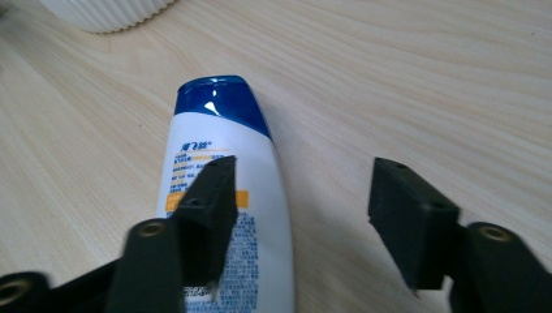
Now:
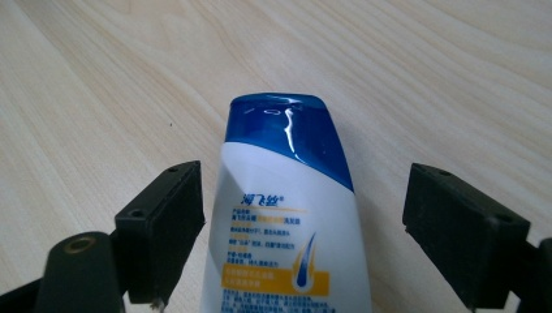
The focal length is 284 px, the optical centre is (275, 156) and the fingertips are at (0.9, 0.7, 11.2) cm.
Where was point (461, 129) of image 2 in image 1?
[365, 94]
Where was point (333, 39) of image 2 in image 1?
[264, 47]
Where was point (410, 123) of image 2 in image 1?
[325, 95]
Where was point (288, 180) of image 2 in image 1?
[214, 130]
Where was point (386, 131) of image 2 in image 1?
[307, 104]
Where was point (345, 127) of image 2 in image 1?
[275, 105]
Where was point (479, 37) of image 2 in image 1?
[373, 29]
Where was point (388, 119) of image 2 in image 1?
[308, 95]
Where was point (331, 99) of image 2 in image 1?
[263, 88]
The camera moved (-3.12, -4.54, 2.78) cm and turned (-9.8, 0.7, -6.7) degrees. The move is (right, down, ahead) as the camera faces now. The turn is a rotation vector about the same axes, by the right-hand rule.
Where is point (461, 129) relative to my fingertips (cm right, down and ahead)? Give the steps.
Match in image 1: (365, 94)
Lens distortion: small
Without the rotation = (365, 94) rotated by (9.8, -0.7, 6.7) degrees = (376, 53)
Parallax in x = 376 - 461 = -85 px
Pixels from centre = 376 - 275 = 101 px
Depth = (focal length * move right - pixels from centre * move ahead) / parallax = (284 * (-3.12) - 101 * 2.78) / (-85) = (-886.08 - 280.78) / (-85) = -1166.86 / (-85) = 13.7 cm
Right of the camera = (x - centre x) * depth / focal length = (461 - 275) * 13.7 / 284 = 9.0 cm
Down from the camera = (y - centre y) * depth / focal length = (129 - 156) * 13.7 / 284 = -1.3 cm
Offset = (right, down, depth) - fingertips = (9.0, -1.3, 13.7) - (0.9, 0.7, 11.2) = (8.1, -2.0, 2.5) cm
Would the fingertips close on that exact spot? no
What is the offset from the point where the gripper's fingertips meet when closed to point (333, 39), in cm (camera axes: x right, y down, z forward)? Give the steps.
Match in image 1: (264, 47)
Lens distortion: small
Without the rotation = (264, 47) rotated by (9.8, -0.7, 6.7) degrees = (276, -14)
Parallax in x = 276 - 333 = -57 px
Pixels from centre = 276 - 275 = 1 px
Depth = (focal length * move right - pixels from centre * move ahead) / parallax = (284 * (-3.12) - 1 * 2.78) / (-57) = (-886.08 - 2.78) / (-57) = -888.86 / (-57) = 15.6 cm
Right of the camera = (x - centre x) * depth / focal length = (333 - 275) * 15.6 / 284 = 3.2 cm
Down from the camera = (y - centre y) * depth / focal length = (39 - 156) * 15.6 / 284 = -6.4 cm
Offset = (right, down, depth) - fingertips = (3.2, -6.4, 15.6) - (0.9, 0.7, 11.2) = (2.3, -7.1, 4.4) cm
Would the fingertips close on that exact spot? no
